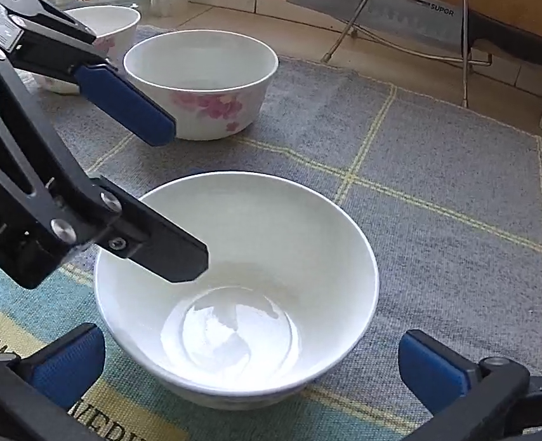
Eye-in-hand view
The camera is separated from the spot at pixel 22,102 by 12 centimeters.
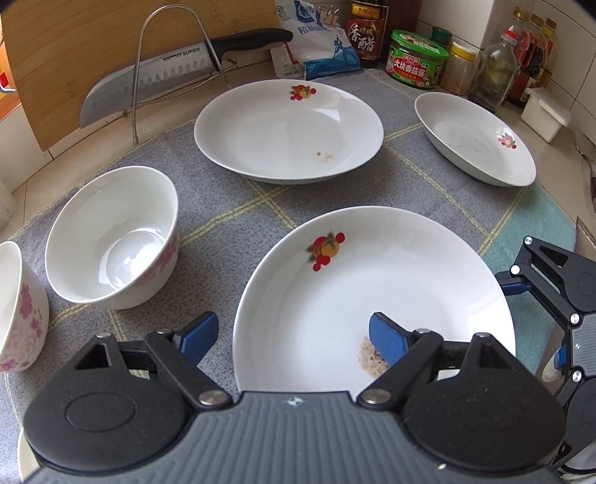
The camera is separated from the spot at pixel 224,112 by 26 centimeters.
